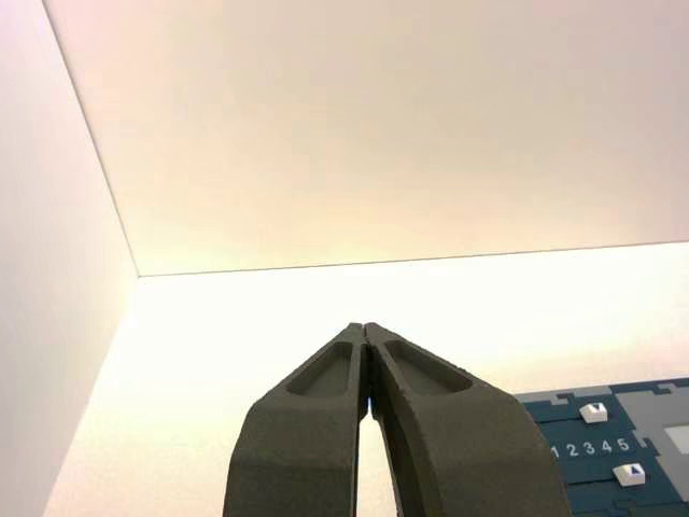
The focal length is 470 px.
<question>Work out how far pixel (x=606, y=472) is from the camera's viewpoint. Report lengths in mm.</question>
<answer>380</answer>
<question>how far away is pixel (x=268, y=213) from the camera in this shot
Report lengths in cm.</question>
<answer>66.6</answer>
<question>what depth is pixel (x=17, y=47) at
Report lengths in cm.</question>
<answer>44.4</answer>
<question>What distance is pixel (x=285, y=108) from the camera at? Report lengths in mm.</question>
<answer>581</answer>
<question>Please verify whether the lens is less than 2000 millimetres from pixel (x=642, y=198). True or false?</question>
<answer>True</answer>
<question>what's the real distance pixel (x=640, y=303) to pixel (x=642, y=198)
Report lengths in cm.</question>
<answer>16.7</answer>
